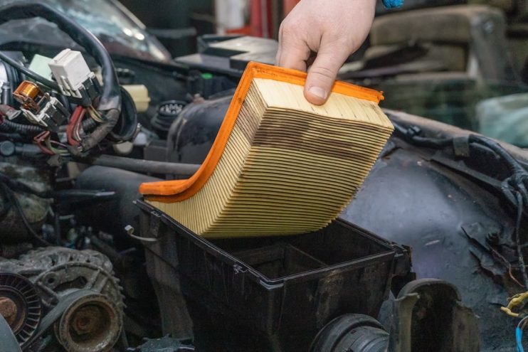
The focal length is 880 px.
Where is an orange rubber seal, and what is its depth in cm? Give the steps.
Location: (229, 124)
Edge pixels: (146, 196), (338, 81)
Span in pixels = √((338 − 146)² + (196 − 81)²) = 224 px
True span ≈ 25.9 cm
Depth = focal length × true span / span in pixels = 880 × 25.9 / 224 = 101.8 cm
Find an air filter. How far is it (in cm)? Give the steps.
Location: (278, 158)
Edge pixels: (171, 216), (381, 99)
Span in pixels = √((381 − 171)² + (216 − 99)²) = 240 px
True span ≈ 27.1 cm
Depth = focal length × true span / span in pixels = 880 × 27.1 / 240 = 99.4 cm
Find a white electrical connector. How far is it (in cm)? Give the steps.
Location: (72, 73)
Edge pixels: (60, 52), (85, 97)
Span in pixels = √((85 − 60)² + (97 − 52)²) = 51 px
True span ≈ 6.5 cm
Depth = focal length × true span / span in pixels = 880 × 6.5 / 51 = 112.2 cm
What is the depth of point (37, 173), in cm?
116.0
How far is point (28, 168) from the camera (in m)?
1.154
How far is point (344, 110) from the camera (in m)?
0.986
